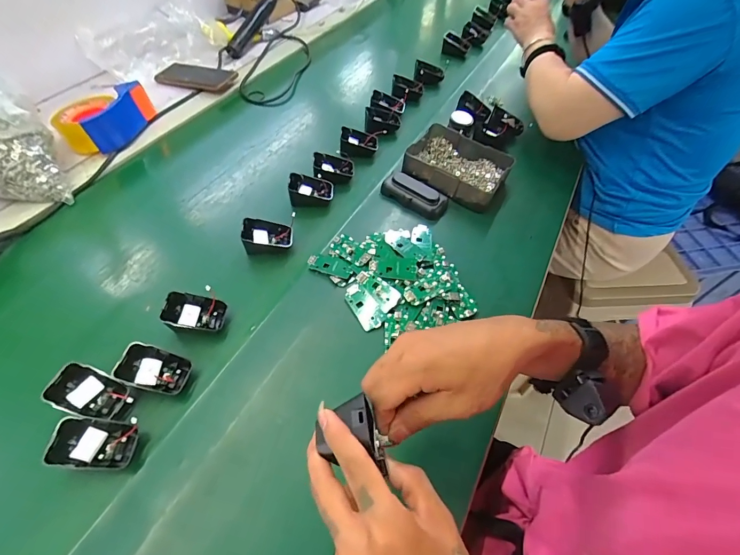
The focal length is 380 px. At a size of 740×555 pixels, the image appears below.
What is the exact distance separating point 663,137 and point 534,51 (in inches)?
10.93

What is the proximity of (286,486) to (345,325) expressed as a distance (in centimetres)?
18.6

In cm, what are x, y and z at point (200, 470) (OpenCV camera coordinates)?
(-16.5, 18.9, 36.8)

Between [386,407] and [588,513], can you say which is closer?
[386,407]

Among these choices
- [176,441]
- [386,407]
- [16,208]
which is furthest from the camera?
[16,208]

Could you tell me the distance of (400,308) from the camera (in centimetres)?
49.0

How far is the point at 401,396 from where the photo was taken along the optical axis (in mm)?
270

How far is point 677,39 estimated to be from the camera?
55.8 cm

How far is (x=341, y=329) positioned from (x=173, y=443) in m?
0.21

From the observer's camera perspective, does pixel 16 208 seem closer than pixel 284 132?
Yes

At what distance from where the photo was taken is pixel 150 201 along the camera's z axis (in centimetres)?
73.9

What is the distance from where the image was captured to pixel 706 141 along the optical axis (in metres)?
0.64

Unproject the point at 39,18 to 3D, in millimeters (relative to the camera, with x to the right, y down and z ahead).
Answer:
(-1004, -788, 1148)

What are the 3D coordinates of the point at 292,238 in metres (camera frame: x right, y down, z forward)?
(-0.113, -0.057, 0.551)

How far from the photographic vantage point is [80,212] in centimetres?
63.1

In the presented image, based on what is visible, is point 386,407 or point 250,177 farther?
point 250,177

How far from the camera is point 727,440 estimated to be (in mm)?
228

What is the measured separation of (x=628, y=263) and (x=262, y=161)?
762mm

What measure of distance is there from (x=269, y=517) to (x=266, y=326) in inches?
8.35

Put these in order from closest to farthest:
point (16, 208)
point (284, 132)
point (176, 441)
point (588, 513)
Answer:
1. point (588, 513)
2. point (176, 441)
3. point (16, 208)
4. point (284, 132)

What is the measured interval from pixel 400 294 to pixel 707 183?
622mm

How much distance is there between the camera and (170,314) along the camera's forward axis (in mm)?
442

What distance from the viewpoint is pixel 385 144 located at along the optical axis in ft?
2.35
